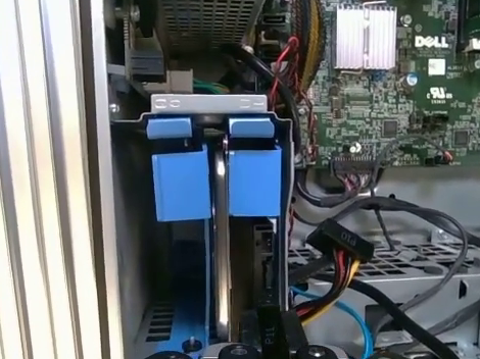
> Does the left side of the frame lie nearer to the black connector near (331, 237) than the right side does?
no
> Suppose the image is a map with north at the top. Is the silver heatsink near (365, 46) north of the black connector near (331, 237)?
yes
